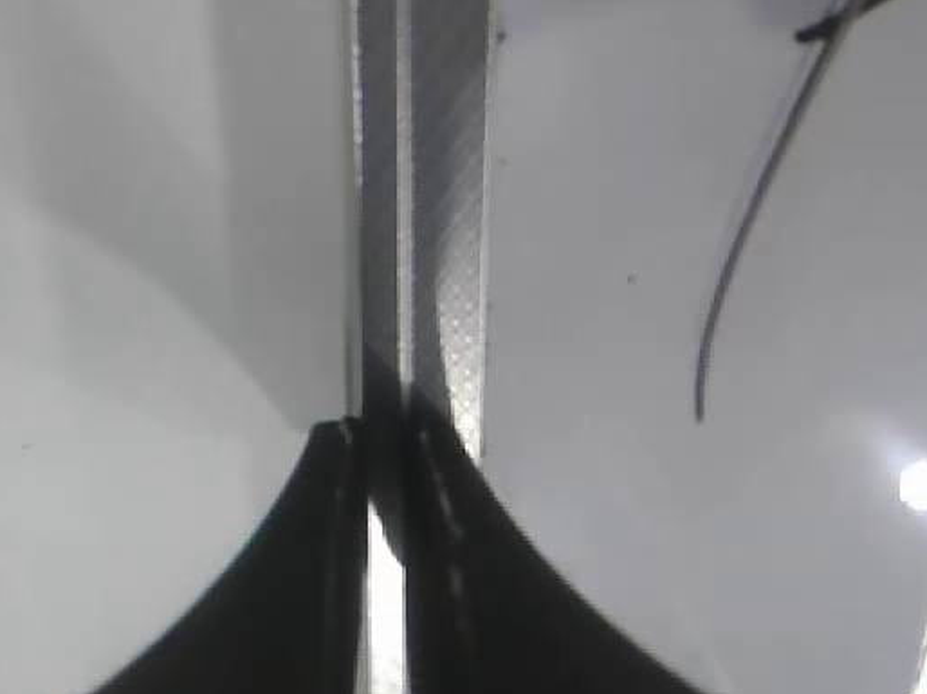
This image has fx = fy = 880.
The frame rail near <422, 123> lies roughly 0.054 meters from the fingertips.
